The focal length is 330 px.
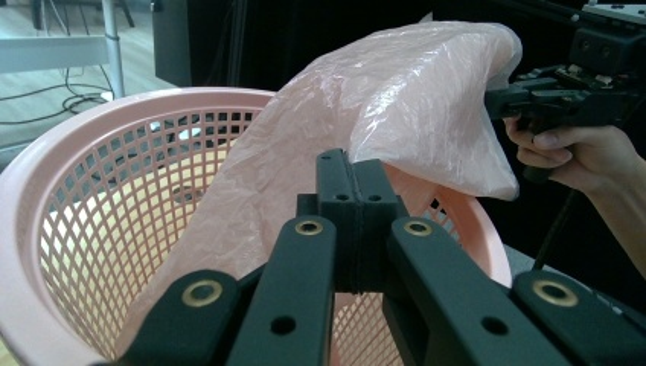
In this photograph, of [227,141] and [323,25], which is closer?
[227,141]

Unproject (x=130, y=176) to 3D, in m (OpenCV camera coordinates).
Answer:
(-0.140, -0.004, 0.241)

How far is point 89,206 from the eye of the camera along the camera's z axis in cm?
20.7

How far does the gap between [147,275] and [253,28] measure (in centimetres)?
139.7

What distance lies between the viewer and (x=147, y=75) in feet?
7.336

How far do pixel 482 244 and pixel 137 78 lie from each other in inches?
97.14

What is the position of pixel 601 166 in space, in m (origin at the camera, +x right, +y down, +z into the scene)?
(0.266, -0.014, 0.311)

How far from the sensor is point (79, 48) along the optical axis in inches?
63.19

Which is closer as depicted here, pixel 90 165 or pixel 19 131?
pixel 90 165

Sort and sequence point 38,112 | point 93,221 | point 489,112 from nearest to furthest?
point 93,221 < point 489,112 < point 38,112

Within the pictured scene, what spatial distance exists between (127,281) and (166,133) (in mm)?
120

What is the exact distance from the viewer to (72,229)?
0.185 m

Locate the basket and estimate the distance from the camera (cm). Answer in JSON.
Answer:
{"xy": [115, 199], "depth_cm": 24.4}

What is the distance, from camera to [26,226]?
13.9 centimetres

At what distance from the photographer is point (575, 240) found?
121.7cm

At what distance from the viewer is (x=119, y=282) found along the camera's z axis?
245mm

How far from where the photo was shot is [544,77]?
0.298m

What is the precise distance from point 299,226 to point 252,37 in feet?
5.162

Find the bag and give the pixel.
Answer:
[396, 107]
